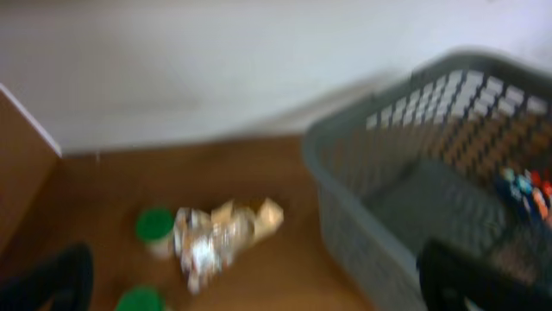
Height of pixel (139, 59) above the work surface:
25.2 centimeters
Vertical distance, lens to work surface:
54.7 centimeters
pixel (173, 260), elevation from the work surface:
0.0 centimeters
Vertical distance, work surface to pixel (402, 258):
28.0 centimeters
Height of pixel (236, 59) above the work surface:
23.2 centimeters
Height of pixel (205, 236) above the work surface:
4.7 centimeters
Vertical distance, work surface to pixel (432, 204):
2.5 centimeters
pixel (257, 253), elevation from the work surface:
0.0 centimeters
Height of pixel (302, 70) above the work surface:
19.3 centimeters
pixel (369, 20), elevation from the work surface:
29.5 centimeters
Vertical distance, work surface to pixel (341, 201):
27.6 centimeters
